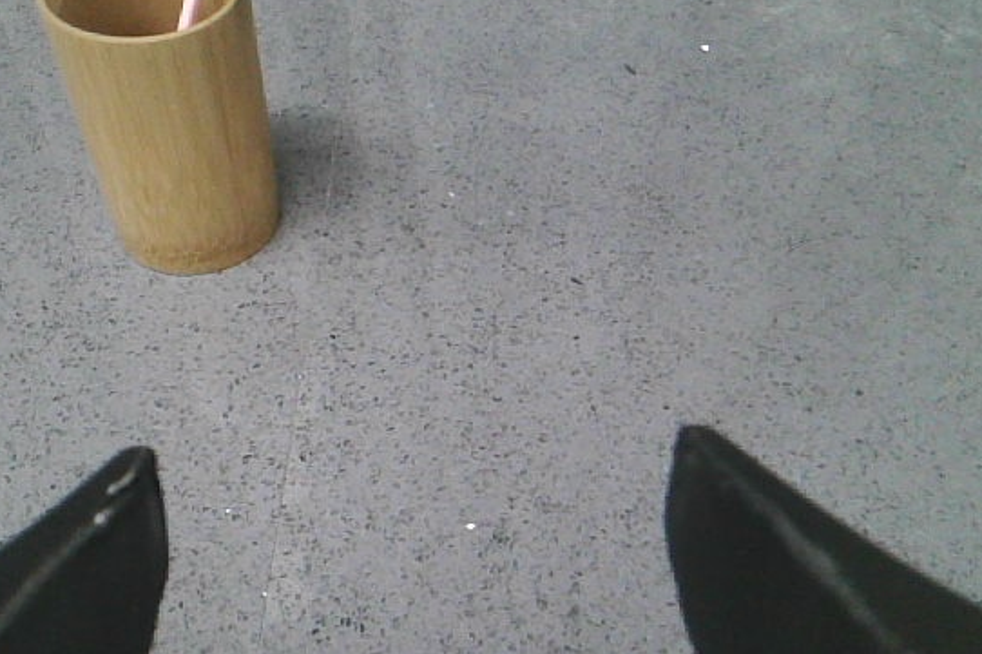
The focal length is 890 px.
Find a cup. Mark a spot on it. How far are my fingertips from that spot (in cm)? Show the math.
Where the fingertips would meet: pixel (431, 504), depth ≈ 11.7 cm
Cup: pixel (167, 98), depth ≈ 33.2 cm
Forward = object depth − fingertip depth = 33.2 − 11.7 = 21.5 cm
Right of the fingertips ≈ -9.3 cm
Down from the fingertips ≈ -9.2 cm
Straight-line distance = √(forward² + right² + down²) = √(21.5² + (-9.3)² + (-9.2)²) = 25.2 cm
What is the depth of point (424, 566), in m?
0.322
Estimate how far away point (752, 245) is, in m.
0.432
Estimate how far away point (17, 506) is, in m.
0.335
